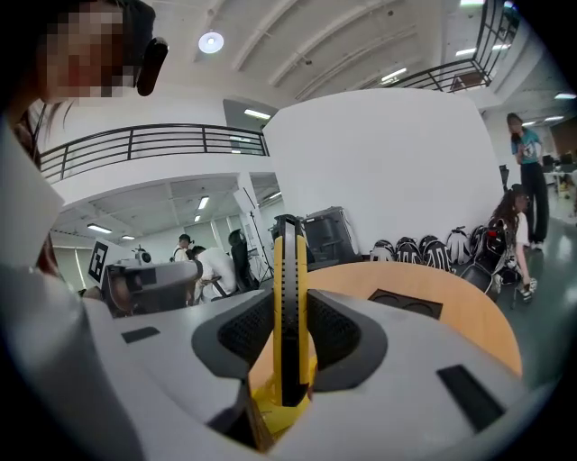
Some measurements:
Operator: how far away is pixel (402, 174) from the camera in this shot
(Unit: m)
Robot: ~1.59 m.
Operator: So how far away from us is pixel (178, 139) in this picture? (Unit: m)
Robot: ~2.25 m.
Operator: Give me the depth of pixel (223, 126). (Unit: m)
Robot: ~2.99 m.
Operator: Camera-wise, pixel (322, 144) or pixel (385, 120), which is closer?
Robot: Pixel (385, 120).
